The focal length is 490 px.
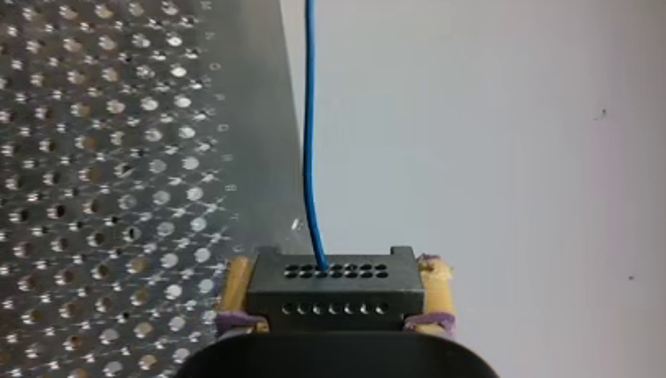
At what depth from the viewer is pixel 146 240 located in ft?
1.01

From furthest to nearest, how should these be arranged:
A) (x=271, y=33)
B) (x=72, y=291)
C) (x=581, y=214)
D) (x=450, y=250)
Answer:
1. (x=581, y=214)
2. (x=450, y=250)
3. (x=271, y=33)
4. (x=72, y=291)

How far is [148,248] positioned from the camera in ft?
1.01

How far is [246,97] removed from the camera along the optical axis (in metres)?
0.33

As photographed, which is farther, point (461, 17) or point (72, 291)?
point (461, 17)

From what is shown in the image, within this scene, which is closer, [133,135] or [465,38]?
[133,135]

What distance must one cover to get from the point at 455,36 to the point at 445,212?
13.2cm

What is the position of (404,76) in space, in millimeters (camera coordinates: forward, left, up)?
(363, -52, 82)

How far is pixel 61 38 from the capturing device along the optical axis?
306 mm

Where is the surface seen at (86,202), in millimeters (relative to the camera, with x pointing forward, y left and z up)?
(303, 151, -9)

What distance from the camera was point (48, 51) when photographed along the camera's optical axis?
30.4cm

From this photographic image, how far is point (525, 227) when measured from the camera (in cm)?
37.9

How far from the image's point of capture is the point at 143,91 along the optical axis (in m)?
0.32

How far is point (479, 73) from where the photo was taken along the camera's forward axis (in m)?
0.38

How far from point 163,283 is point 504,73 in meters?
0.29

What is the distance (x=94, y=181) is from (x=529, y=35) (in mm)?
334

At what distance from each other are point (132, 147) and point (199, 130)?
0.04 metres

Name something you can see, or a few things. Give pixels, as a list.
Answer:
- black connector [335, 278]
- blue cable [310, 115]
